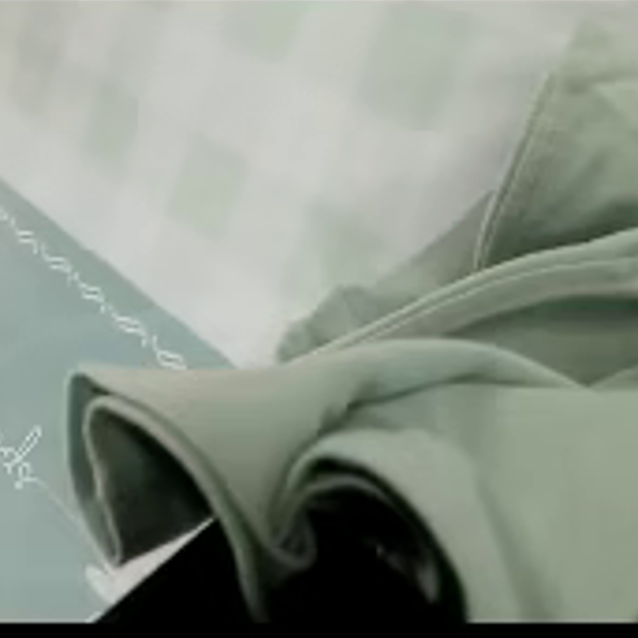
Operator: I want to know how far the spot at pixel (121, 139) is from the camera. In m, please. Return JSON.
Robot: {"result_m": 0.434}
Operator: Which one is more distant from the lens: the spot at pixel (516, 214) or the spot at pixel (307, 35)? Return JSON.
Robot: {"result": "spot at pixel (307, 35)"}
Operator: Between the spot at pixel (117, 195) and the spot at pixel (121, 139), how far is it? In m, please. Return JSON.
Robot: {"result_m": 0.028}
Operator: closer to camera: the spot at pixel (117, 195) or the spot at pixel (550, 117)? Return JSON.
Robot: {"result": "spot at pixel (550, 117)"}
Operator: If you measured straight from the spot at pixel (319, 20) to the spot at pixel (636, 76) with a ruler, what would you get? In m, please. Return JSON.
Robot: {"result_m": 0.137}
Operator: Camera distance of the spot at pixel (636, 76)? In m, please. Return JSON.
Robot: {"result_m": 0.256}
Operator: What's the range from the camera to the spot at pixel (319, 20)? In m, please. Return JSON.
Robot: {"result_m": 0.346}
